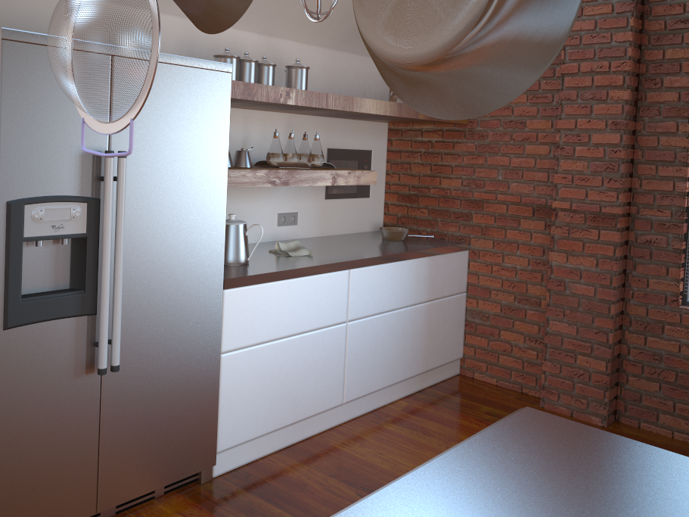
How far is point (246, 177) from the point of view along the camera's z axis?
2.93 metres

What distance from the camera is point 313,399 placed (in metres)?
3.40

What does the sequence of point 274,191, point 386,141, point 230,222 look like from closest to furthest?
1. point 230,222
2. point 274,191
3. point 386,141

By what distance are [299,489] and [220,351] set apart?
0.67m

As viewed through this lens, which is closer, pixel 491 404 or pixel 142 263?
pixel 142 263

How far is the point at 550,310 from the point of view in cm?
386

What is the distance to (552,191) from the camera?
12.8 ft

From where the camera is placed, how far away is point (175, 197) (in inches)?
102

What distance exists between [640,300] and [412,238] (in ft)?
4.75

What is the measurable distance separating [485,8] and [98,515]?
2632mm

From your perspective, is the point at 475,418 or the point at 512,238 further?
the point at 512,238

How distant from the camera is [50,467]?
2410mm

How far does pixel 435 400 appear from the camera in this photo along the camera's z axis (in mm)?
4000

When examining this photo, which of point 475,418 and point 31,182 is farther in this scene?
point 475,418

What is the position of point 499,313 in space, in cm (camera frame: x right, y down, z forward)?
(98, 34, 425)

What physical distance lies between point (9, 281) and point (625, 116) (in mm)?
2981

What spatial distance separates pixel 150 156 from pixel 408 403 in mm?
2179

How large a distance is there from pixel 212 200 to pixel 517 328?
2.25 m

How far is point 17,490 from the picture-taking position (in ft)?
7.67

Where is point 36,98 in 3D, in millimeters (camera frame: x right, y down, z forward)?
(-1004, -522, 2141)

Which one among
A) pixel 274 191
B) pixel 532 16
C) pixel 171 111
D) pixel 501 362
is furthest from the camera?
pixel 501 362

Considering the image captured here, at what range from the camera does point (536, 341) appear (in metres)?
4.09

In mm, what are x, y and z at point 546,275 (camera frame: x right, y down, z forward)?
(1205, 97, 3993)
